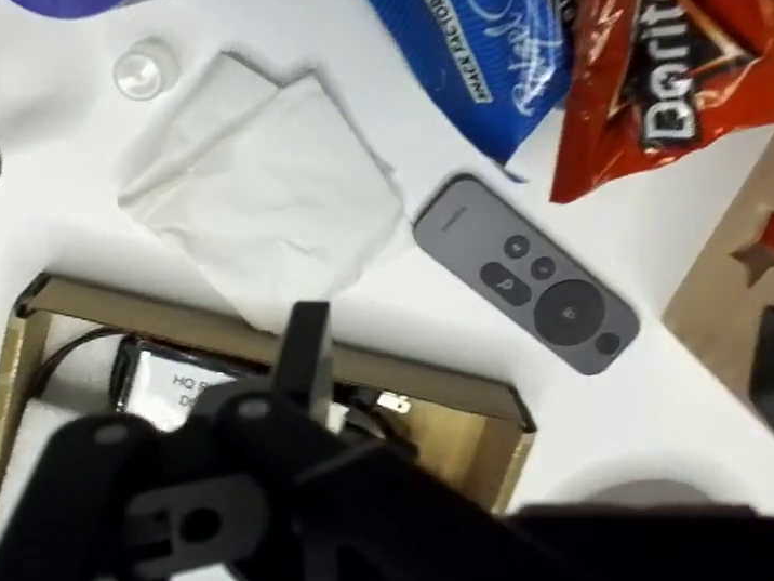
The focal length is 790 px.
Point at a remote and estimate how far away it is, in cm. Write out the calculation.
Pixel: (526, 272)
Endpoints: (497, 309), (554, 243)
Size in the image = sqrt((554 - 497)^2 + (309 - 243)^2) = 87 px
Actual size: about 4.7 cm
Depth = focal length * actual size / size in the image = 790 * 4.7 / 87 = 42.7 cm
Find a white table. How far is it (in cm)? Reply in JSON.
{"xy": [18, 240], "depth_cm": 39.9}
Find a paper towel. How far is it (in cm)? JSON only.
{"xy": [278, 184], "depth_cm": 39.8}
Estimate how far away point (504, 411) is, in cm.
41.8
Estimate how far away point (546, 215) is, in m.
0.42
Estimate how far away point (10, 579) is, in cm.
8.3
